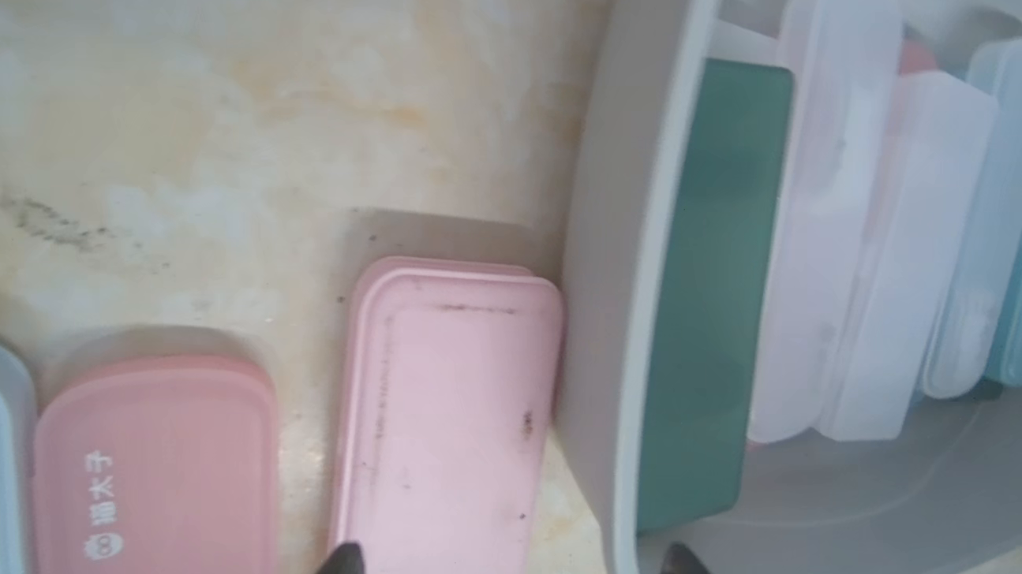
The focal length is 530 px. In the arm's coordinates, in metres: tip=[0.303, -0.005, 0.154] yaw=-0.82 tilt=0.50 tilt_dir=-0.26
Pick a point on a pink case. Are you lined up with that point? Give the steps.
Pink case: pixel (455, 334)
Going straight down, the gripper lands at: (363, 336)
Error right in the image ≈ 0.036 m
Error up in the image ≈ -0.004 m
Image right, in the arm's axes = (cos(yaw), sin(yaw)) = (cos(-0.82), sin(-0.82)) = (0.682, -0.731)
Image up, in the arm's axes = (-sin(yaw), cos(yaw)) = (0.731, 0.682)
Move = error right × image right + error up × image up = 0.036 × (0.682, -0.731) + (-0.004) × (0.731, 0.682) = (0.022, -0.029) m
Goal = tip + move = (0.303, -0.005) + (0.022, -0.029) = (0.325, -0.034) m
Distance to move = √(0.022² + (-0.029)²) = 0.036 m
Lined up (within 0.02 m)? 0.036 ≥ 0.02, so no
